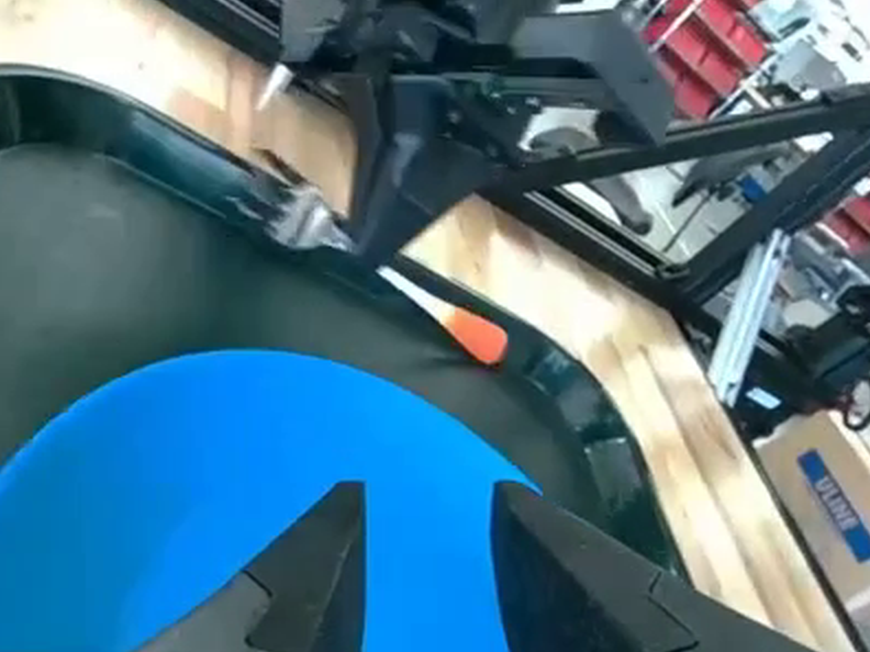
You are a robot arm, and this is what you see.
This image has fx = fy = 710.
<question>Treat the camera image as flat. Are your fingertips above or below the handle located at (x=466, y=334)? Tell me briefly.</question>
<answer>The fingertips appear below the handle located at (x=466, y=334) in the camera image.</answer>
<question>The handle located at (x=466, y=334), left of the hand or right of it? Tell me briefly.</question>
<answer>From what I can see, right.</answer>
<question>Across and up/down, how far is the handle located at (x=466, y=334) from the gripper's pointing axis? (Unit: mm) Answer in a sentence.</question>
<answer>It's 40 millimetres to the right and 46 millimetres down.</answer>
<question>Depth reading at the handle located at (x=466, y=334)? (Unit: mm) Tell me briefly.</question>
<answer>382 millimetres or so.</answer>
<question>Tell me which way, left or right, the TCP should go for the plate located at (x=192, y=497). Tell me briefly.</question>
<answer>From what I can see, left.</answer>
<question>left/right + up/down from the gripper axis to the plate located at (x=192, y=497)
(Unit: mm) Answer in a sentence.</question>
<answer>The sideways and vertical offset from the gripper's axis to the plate located at (x=192, y=497) is 66 millimetres to the left and 49 millimetres down.</answer>
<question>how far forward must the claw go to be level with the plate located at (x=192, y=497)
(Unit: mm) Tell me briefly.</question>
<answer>The plate located at (x=192, y=497): 97 millimetres.</answer>
